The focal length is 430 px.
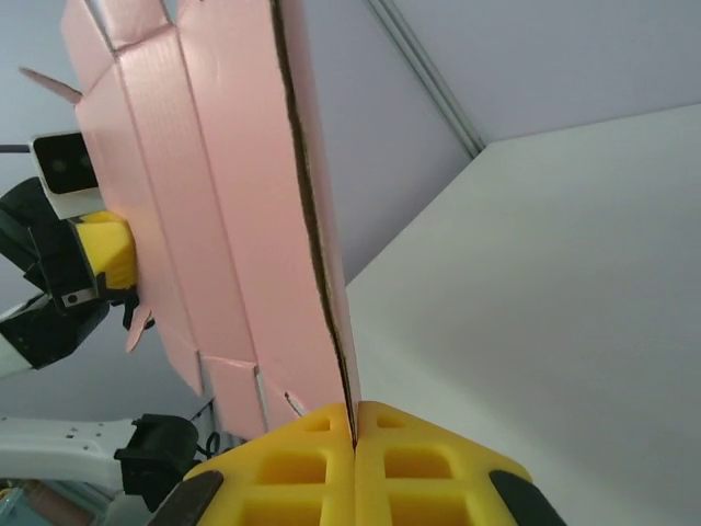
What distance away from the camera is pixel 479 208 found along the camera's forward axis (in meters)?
0.712

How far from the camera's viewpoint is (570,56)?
588 millimetres

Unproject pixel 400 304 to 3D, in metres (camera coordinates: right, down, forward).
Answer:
(0.072, 0.063, 0.653)

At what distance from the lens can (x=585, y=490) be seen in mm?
295

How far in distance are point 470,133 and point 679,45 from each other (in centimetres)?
42.3

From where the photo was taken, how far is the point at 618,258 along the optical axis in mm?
434

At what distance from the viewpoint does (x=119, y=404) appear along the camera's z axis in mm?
756

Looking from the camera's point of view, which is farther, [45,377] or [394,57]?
[394,57]

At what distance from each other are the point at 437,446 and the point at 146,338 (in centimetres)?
79.0

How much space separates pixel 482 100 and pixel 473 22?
6.11 inches

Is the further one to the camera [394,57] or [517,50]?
[394,57]

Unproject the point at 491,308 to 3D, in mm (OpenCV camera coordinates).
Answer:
(164, 55, 507)

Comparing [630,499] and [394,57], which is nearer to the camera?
[630,499]

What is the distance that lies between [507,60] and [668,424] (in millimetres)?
581

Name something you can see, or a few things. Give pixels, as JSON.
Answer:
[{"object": "sheet", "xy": [220, 242]}]

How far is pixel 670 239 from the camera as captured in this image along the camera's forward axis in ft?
1.337

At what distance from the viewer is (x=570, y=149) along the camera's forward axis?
660mm

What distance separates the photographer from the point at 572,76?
0.610 meters
